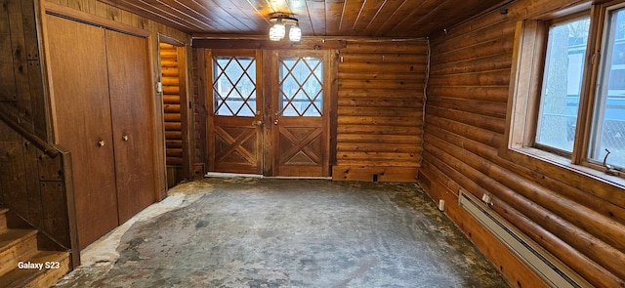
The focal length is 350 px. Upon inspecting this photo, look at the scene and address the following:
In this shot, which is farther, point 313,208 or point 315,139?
point 315,139

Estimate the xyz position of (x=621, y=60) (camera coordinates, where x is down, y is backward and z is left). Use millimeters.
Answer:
(-448, -1867, -1650)

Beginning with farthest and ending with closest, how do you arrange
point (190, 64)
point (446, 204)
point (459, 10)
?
1. point (190, 64)
2. point (446, 204)
3. point (459, 10)

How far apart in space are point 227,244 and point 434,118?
123 inches

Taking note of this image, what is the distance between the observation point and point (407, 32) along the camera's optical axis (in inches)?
183

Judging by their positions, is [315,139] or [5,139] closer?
[5,139]

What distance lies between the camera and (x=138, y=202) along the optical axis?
3.80m

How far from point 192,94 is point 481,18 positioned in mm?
3863

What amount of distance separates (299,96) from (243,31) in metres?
1.21

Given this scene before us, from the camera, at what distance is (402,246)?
3.10 m

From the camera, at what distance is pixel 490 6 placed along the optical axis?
9.89 feet

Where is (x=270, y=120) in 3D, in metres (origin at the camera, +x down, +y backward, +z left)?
(-0.36, -5.30, 0.63)

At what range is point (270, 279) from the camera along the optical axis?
2.54 metres

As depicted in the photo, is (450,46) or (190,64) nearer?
(450,46)

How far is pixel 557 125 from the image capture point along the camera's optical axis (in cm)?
243

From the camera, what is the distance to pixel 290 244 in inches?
122

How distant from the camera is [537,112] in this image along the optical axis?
2.62 metres

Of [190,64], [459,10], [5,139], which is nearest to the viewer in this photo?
[5,139]

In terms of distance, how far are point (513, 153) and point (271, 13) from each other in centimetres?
249

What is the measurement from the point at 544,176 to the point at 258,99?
387 cm

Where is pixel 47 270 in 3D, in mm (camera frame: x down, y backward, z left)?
(868, -2391, 1813)

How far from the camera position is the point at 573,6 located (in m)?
2.08

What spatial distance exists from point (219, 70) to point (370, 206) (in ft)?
9.75
